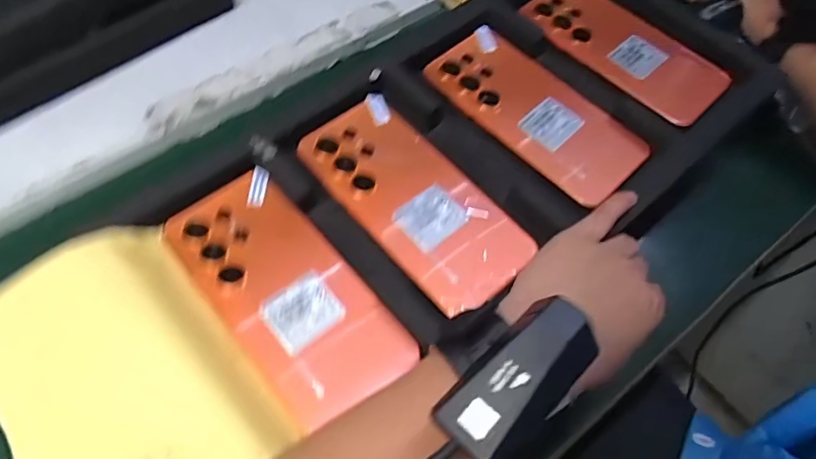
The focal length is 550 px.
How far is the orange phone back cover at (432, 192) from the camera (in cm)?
37.0
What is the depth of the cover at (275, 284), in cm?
33.2
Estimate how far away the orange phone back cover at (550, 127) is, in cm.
41.4
